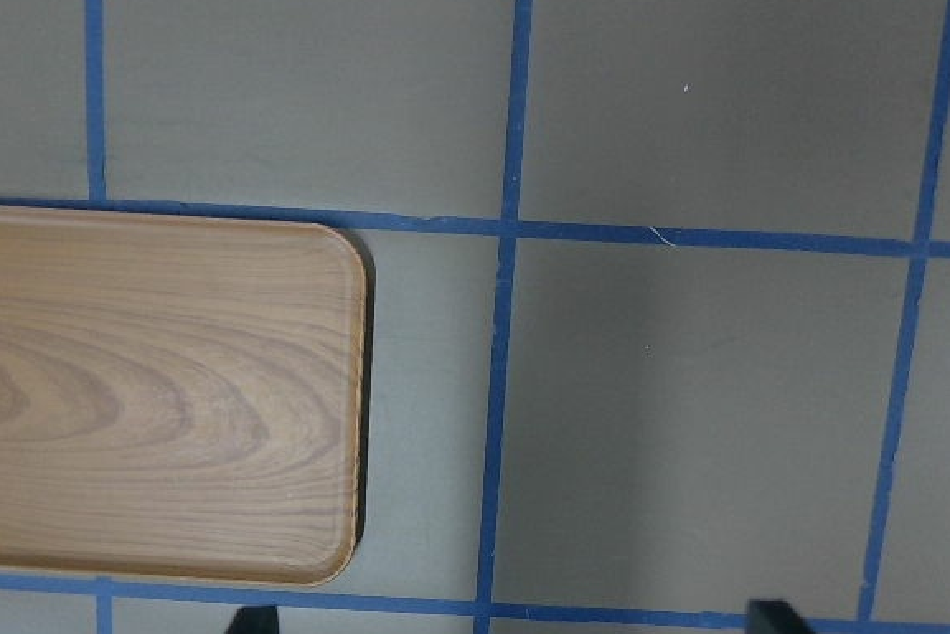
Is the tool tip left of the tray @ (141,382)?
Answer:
No
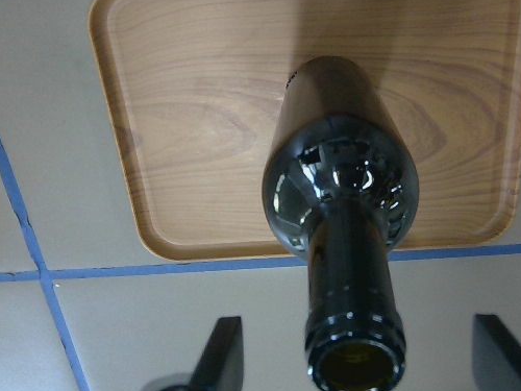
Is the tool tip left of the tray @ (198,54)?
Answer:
No
